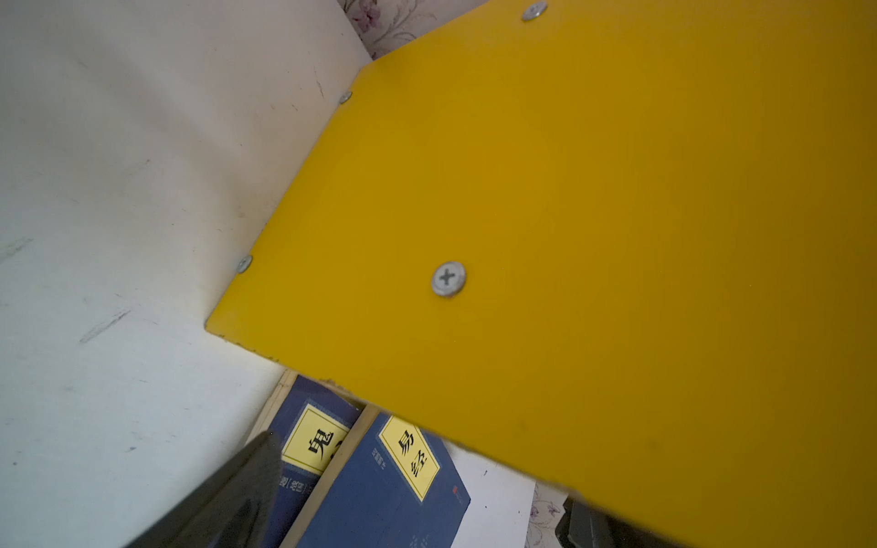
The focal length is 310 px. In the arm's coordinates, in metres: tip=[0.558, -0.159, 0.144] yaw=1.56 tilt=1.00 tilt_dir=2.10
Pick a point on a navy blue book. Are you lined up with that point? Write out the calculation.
Navy blue book: at (391, 497)
Where the gripper would land if lowered vertically: (238, 366)
Error right in the image ≈ 0.094 m
Error up in the image ≈ -0.114 m
Image right, in the arm's axes = (cos(yaw), sin(yaw)) = (cos(1.56), sin(1.56)) = (0.011, 1.000)
Image up, in the arm's axes = (-sin(yaw), cos(yaw)) = (-1.000, 0.011)
Move = error right · image right + error up · image up = 0.094 · (0.011, 1.000) + (-0.114) · (-1.000, 0.011) = (0.115, 0.093) m
New position = tip + move = (0.558, -0.159) + (0.115, 0.093) = (0.673, -0.066) m
Length of the move = √(0.115² + 0.093²) = 0.148 m
Lined up (within 0.02 m)? 0.148 ≥ 0.02, so no
